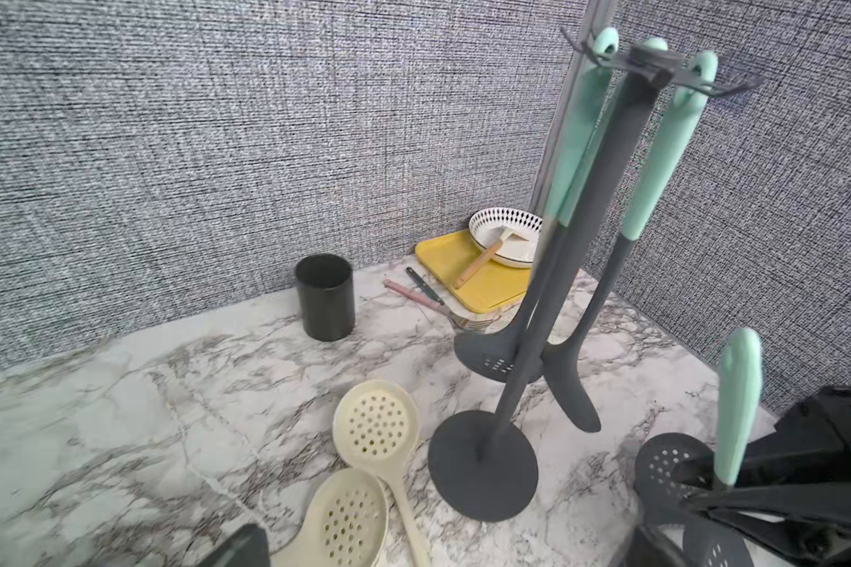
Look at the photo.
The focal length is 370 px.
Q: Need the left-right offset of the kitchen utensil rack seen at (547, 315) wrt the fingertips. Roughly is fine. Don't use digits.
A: right by nine centimetres
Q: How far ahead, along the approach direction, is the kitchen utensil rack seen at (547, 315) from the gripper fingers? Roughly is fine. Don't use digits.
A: twenty-one centimetres
